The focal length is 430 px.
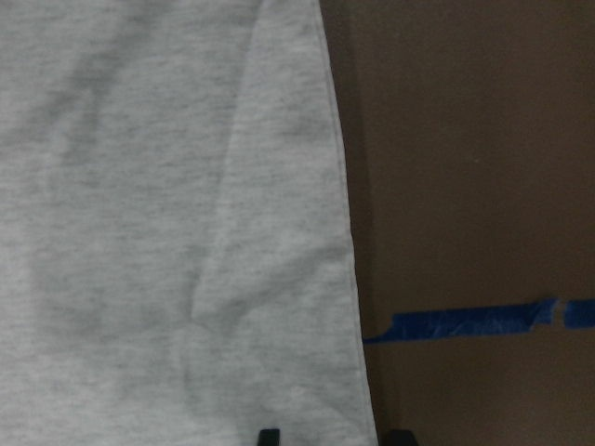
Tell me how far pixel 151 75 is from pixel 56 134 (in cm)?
3.8

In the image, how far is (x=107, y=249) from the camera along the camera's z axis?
145 mm

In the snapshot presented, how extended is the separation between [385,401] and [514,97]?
114 mm

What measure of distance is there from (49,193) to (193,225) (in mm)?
50

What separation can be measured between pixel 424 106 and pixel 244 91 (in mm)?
61

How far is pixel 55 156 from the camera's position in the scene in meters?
0.14

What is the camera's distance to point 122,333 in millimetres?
147

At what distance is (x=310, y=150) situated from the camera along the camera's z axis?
14.0cm

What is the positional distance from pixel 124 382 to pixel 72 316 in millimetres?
29

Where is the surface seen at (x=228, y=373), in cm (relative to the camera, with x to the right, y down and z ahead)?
(-2.4, 5.2, 14.6)

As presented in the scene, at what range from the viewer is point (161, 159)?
0.14 metres

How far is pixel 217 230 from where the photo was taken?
0.14 metres

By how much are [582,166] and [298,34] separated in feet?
0.35

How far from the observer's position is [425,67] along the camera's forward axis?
144 millimetres

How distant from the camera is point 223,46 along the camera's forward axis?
0.464 feet

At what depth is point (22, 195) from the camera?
0.15 m

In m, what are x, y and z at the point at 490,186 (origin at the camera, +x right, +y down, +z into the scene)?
(0.065, -0.012, 0.146)

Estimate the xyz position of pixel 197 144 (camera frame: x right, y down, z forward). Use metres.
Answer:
(-0.034, -0.026, 0.143)
